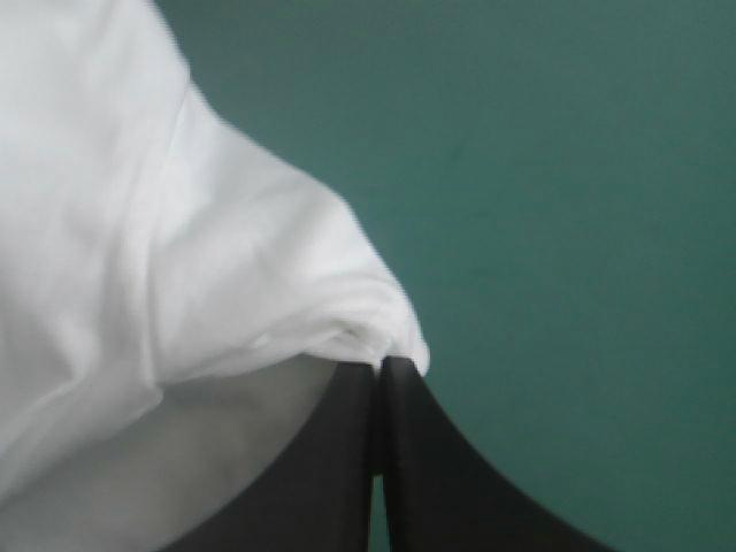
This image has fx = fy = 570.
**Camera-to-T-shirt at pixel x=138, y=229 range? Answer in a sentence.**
That's 15.6 centimetres.

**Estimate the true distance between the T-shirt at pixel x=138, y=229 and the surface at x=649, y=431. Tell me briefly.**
Looks like 20.8 centimetres.

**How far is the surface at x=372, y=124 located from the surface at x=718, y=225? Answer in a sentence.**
The distance is about 15.6 centimetres.

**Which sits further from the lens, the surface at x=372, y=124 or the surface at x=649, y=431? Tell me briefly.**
Farther: the surface at x=649, y=431

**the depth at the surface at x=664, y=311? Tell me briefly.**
Looks like 23.4 centimetres.

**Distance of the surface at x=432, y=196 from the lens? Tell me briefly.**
Somewhere near 20.2 centimetres.

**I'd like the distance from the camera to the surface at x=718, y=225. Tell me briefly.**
Close to 24.0 centimetres.

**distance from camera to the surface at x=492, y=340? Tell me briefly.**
Roughly 21.2 centimetres from the viewpoint.

